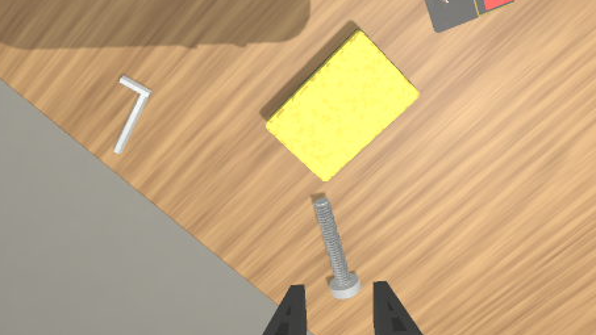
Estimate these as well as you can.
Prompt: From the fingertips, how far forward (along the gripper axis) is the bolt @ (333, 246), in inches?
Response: 8.5

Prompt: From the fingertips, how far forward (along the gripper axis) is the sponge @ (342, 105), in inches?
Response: 8.2

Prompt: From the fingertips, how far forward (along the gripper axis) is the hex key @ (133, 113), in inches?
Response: 9.0

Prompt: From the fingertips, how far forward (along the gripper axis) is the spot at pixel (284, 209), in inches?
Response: 9.2

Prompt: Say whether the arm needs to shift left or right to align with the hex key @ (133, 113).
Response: left

